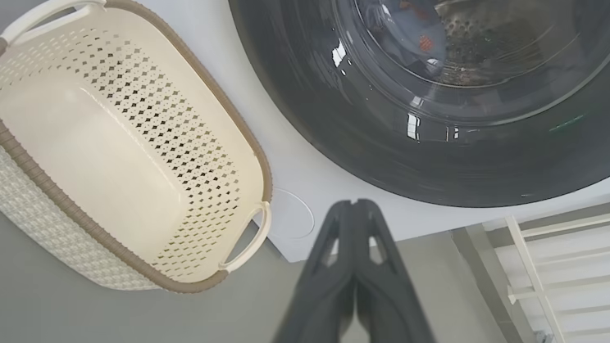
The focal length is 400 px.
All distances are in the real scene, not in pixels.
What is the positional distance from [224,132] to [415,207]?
259mm

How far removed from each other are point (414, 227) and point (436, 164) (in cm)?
14.3

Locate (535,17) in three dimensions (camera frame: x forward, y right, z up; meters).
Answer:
(0.349, 0.226, 0.151)

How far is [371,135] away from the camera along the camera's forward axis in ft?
1.352

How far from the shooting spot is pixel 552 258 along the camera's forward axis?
146.5 cm

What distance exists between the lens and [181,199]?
55.3 centimetres

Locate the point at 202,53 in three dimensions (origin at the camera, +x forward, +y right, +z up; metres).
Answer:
(0.460, -0.115, 0.134)

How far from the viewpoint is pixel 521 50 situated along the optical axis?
37.2cm

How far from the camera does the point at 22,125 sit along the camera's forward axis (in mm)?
431

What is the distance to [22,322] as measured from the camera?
387mm

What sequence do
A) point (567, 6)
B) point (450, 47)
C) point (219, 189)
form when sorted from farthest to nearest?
point (219, 189) > point (450, 47) > point (567, 6)

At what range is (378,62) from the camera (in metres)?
0.431

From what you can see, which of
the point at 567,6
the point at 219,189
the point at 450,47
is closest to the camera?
the point at 567,6

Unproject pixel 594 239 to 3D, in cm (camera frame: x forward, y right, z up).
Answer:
(134.9, 107.9, -26.3)

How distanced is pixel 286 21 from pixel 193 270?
0.876ft

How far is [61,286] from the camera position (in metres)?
0.417

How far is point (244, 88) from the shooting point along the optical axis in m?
0.473

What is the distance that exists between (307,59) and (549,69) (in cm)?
24.4

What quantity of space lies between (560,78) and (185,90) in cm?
40.8

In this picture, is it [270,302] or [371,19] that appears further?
[270,302]

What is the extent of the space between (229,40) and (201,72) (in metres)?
0.055

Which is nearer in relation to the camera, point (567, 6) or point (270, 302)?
point (567, 6)
